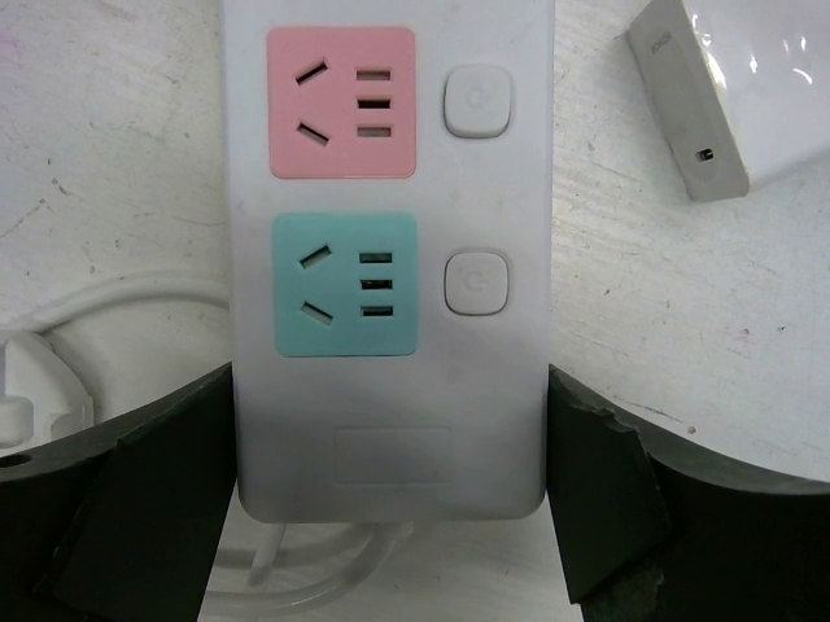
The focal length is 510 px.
To reach the teal socket, the hand has to go left.
The distance separating the small white charger located at <735, 71> from the fingertips is 11.6 cm.
The approach-axis offset between the TCP and the power strip located at <391, 123> is 2.6 cm.
